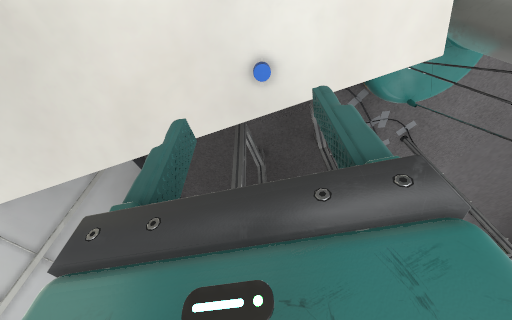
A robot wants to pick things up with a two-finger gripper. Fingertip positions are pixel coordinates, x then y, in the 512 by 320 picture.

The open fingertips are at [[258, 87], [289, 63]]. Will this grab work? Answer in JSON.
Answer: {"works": false, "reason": "slips"}

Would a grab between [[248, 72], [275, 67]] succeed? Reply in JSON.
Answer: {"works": true}

